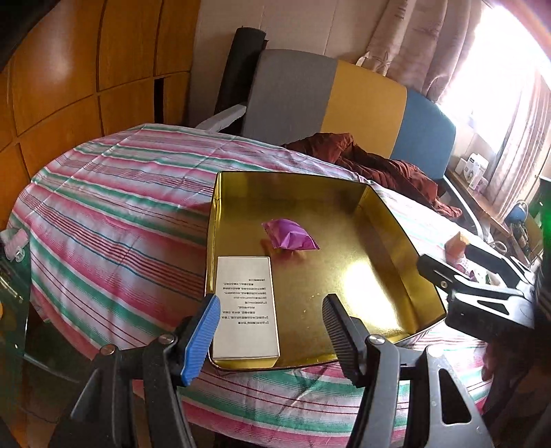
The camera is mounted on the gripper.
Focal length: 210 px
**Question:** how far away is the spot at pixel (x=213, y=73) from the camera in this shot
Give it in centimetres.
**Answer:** It's about 101.6 centimetres away.

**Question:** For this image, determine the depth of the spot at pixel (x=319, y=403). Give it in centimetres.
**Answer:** Somewhere near 15.9 centimetres.

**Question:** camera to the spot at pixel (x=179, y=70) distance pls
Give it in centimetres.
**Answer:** The spot at pixel (x=179, y=70) sits about 86.9 centimetres away.

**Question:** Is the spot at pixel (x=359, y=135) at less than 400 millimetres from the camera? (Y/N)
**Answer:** N

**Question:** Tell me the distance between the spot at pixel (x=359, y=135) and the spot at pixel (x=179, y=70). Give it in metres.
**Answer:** Just about 1.099 metres.

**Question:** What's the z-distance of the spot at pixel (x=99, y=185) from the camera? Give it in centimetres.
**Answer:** About 32.8 centimetres from the camera.

